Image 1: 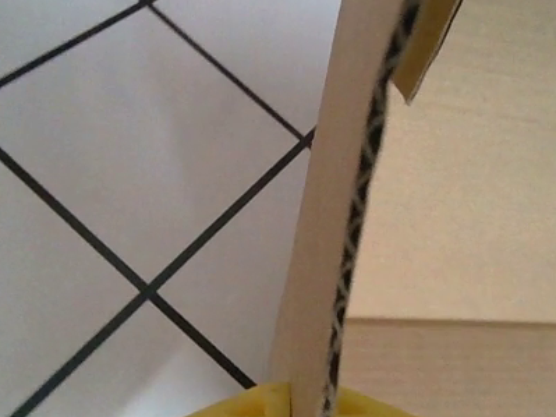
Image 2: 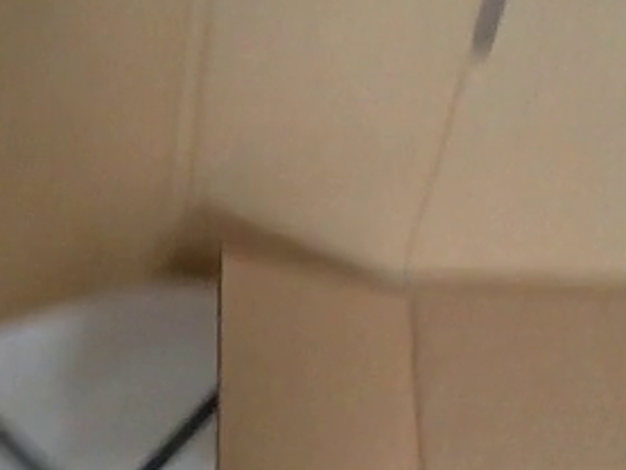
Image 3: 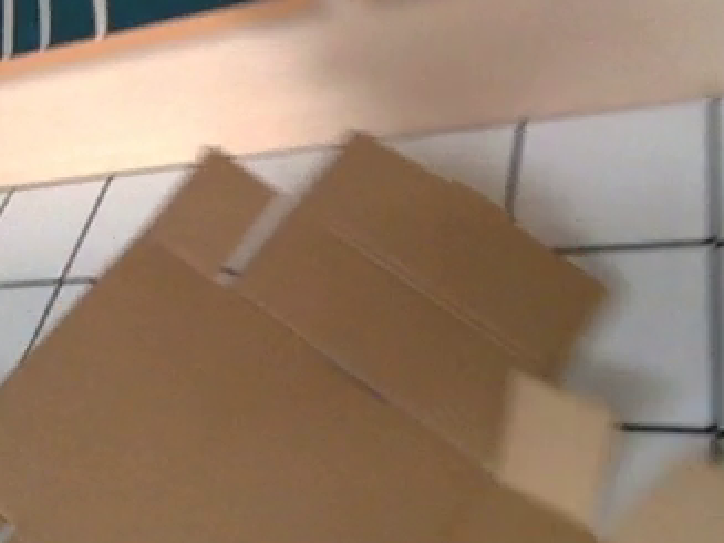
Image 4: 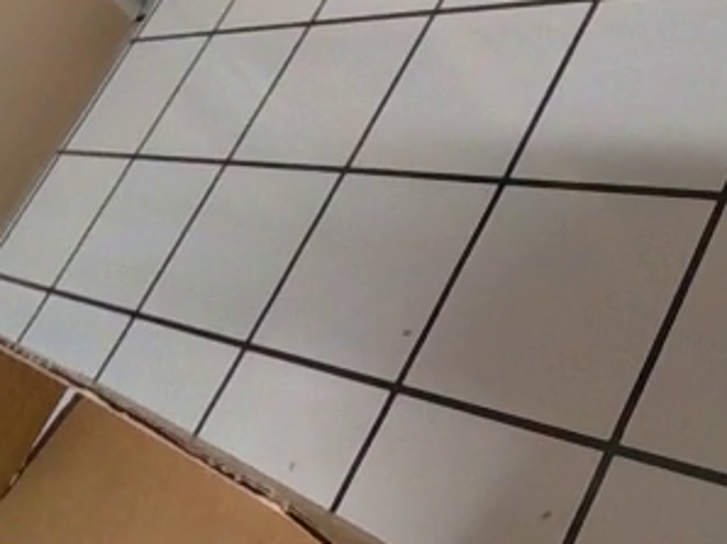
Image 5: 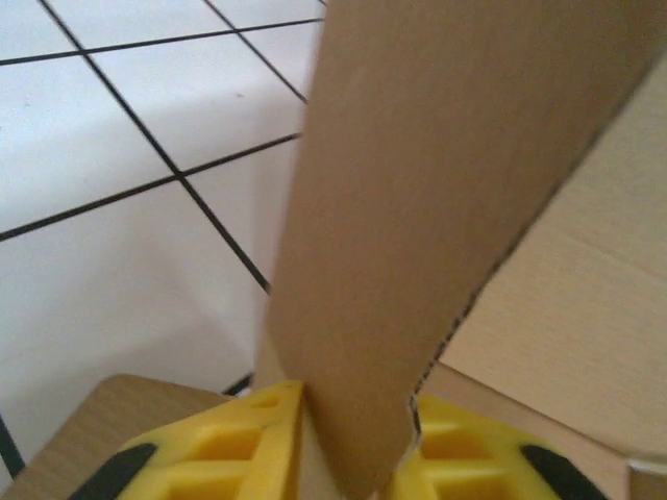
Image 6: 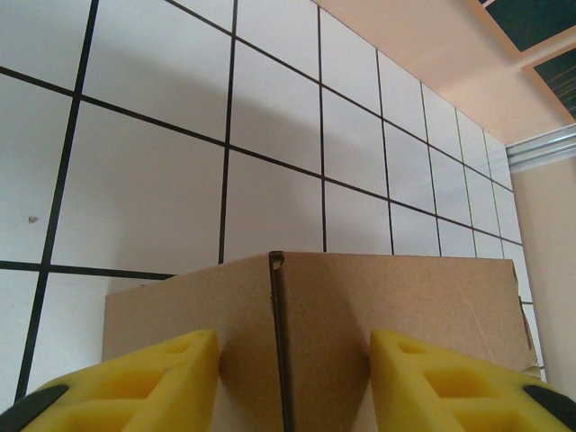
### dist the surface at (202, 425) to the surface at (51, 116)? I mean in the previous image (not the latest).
7.5 inches.

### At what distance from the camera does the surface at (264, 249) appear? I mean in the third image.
16.1 inches.

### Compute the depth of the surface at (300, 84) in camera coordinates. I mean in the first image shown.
10.5 inches.

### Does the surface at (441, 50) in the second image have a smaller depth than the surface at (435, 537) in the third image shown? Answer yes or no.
Yes.

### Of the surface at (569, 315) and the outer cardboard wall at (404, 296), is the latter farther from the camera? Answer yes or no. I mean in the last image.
No.

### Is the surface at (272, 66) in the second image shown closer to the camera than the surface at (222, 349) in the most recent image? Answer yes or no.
No.

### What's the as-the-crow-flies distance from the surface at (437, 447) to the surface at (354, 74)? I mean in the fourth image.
9.7 inches.

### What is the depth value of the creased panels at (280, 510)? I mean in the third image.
14.3 inches.

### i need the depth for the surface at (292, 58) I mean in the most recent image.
13.1 inches.

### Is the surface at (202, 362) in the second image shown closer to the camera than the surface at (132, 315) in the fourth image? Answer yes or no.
Yes.

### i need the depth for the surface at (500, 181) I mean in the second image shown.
7.7 inches.

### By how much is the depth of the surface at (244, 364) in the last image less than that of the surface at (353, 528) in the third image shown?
10.9 inches.

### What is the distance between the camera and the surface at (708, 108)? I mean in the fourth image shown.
14.4 inches.

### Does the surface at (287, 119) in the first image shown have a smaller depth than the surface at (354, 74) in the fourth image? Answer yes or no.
Yes.

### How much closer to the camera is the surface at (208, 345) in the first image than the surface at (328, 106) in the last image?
6.2 inches.

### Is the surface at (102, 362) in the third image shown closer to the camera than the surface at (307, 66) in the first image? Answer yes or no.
No.

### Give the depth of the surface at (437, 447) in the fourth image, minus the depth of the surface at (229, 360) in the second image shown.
6.5 inches.

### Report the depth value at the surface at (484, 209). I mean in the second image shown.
7.9 inches.

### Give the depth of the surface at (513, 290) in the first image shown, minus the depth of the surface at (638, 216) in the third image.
-9.4 inches.

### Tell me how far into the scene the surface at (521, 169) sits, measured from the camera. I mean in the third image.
19.7 inches.

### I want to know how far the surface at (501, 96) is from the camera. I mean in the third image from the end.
17.4 inches.

